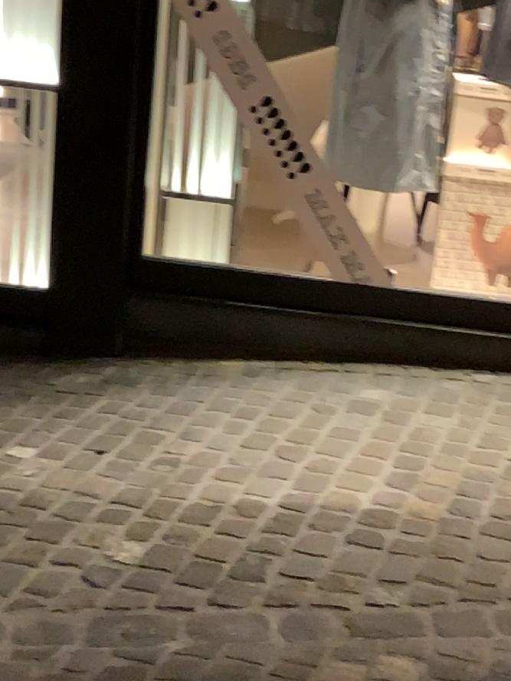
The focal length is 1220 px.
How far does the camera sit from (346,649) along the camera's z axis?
2493mm

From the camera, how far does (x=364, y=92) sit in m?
4.20

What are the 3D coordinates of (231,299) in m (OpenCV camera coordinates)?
(-0.08, -0.14, 4.17)

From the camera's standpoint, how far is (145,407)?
12.1 feet

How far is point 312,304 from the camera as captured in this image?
4.16 m

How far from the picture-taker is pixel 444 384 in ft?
12.7

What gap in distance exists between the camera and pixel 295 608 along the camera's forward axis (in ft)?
8.70

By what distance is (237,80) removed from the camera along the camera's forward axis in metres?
3.93

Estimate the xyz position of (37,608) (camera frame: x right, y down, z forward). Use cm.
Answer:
(-46, 56, 267)

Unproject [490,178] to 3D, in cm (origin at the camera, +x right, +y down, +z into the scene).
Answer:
(84, -58, 430)

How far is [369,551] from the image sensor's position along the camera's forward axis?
9.49 ft

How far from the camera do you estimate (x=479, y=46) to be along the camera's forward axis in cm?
433
